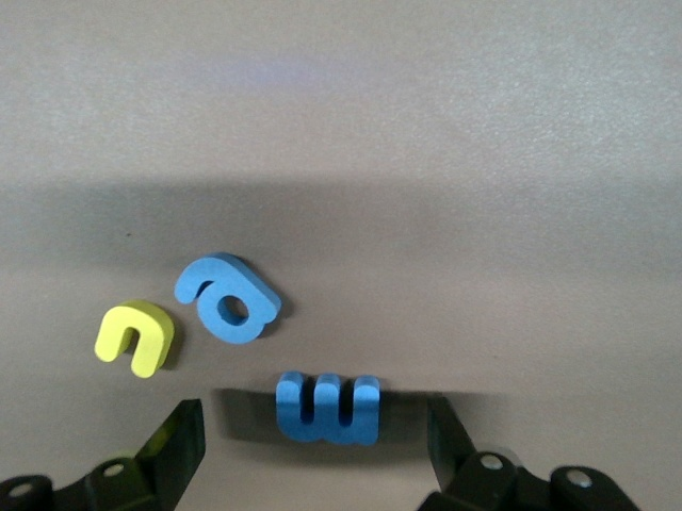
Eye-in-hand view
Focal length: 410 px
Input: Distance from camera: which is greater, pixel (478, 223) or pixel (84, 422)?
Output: pixel (84, 422)
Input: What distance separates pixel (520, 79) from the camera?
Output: approx. 124 mm
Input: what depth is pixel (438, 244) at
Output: approx. 137 mm
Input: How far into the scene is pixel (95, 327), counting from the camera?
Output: approx. 153 mm
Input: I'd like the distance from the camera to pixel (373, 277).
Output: approx. 141 mm
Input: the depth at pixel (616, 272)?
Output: approx. 135 mm
